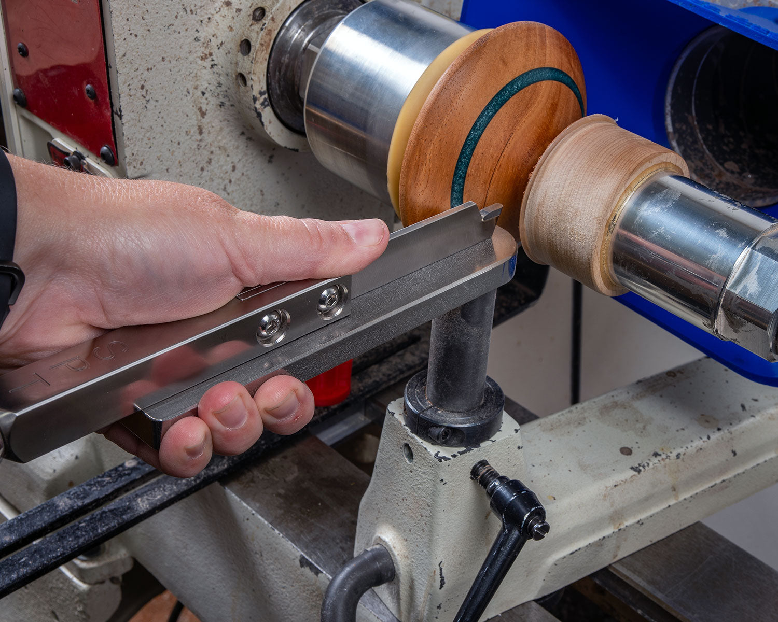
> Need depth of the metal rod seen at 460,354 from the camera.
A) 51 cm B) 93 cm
A
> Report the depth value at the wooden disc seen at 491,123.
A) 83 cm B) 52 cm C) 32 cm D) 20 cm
B
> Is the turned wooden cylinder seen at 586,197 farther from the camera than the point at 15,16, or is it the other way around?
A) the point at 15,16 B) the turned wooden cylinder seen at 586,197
A
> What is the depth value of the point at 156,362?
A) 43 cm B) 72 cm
A
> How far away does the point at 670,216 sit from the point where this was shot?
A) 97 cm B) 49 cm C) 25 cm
B
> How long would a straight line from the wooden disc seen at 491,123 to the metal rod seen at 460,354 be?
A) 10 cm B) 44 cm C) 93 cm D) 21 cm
A
